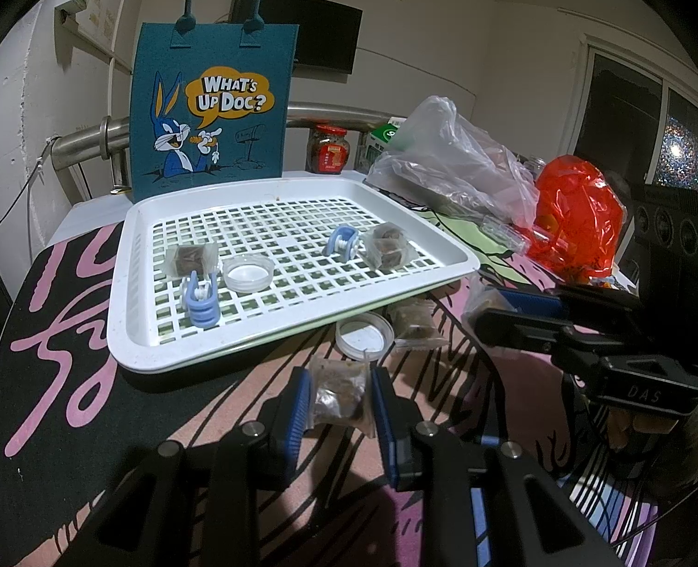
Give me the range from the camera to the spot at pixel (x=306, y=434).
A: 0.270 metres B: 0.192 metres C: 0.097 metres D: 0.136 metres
D
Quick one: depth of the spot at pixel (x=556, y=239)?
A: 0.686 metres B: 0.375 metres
B
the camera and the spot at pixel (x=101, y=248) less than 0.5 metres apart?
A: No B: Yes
B
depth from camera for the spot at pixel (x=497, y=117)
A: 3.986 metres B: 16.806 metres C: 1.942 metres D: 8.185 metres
C
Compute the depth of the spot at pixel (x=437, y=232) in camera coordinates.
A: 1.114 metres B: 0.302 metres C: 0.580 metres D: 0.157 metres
B
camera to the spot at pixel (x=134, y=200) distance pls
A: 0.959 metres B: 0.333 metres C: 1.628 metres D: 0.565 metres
B
